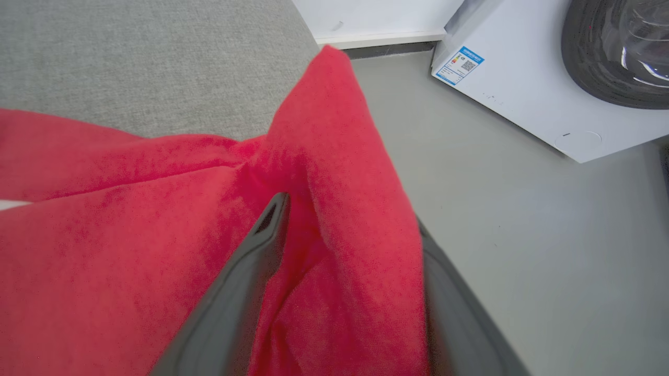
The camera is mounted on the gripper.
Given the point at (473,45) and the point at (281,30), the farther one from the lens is the point at (473,45).
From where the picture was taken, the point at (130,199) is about 11 cm away.
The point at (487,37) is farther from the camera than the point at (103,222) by 48 cm.
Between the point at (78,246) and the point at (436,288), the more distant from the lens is the point at (78,246).
